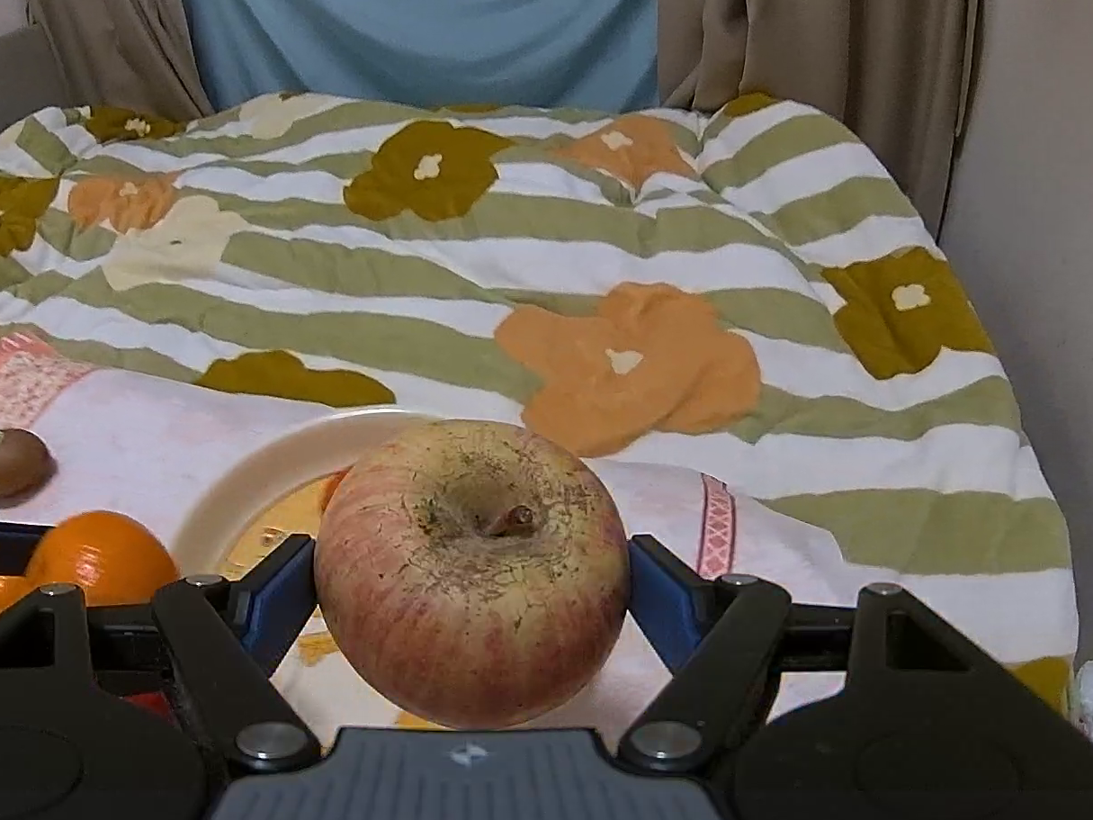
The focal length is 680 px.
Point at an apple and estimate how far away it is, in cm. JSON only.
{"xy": [470, 572], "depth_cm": 11.1}
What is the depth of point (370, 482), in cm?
12.6
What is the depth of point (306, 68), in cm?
147.4
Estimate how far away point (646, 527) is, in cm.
31.3
